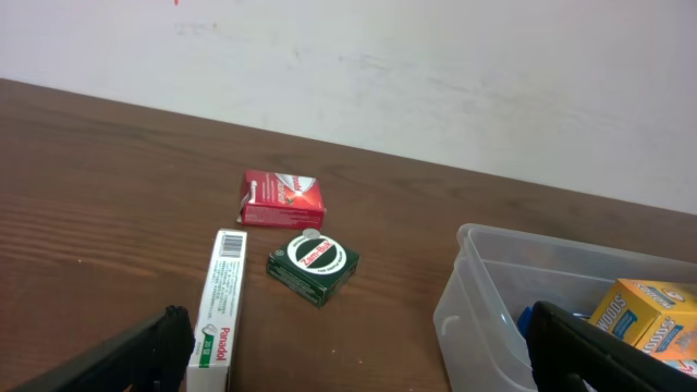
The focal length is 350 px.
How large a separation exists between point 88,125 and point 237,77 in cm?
21.4

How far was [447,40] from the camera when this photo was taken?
1.768ft

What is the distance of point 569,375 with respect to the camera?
0.08m

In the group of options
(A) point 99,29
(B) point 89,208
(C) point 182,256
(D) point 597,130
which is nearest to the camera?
(C) point 182,256

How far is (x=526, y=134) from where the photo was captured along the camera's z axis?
0.63 metres

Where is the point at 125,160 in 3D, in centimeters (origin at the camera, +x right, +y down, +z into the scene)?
(-27.6, -4.5, 42.9)

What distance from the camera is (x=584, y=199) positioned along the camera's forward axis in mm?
681

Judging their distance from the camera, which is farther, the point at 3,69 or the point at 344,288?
the point at 3,69

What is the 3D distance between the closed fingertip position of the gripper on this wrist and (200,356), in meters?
0.14

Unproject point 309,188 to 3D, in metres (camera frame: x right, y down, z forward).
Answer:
(-0.049, -0.010, 0.415)

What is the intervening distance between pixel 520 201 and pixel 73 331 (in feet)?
1.99

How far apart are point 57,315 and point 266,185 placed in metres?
0.21

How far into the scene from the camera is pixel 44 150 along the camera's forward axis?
1.332ft

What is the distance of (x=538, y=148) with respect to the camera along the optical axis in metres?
0.64

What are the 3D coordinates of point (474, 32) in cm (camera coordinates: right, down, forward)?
(18.7, -25.2, 53.4)

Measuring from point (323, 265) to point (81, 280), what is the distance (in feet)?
0.64

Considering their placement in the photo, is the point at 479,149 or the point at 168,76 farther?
the point at 479,149

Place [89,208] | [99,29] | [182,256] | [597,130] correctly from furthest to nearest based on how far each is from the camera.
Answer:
[597,130] → [99,29] → [89,208] → [182,256]

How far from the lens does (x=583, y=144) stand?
0.64 m

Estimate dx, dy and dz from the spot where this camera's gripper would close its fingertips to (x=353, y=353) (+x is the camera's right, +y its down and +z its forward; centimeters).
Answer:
(0.2, 9.2, 18.8)

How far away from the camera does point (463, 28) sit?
20.90 inches

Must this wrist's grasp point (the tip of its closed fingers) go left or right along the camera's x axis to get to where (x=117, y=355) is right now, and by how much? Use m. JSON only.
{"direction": "left", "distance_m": 0.044}

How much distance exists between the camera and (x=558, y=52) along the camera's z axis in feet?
1.83

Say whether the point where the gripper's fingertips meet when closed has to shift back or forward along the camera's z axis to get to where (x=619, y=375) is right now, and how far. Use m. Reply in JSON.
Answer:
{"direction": "back", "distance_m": 0.032}

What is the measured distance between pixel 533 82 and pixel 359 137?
299 millimetres

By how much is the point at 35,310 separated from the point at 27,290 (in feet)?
0.07

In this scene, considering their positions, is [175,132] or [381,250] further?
[175,132]
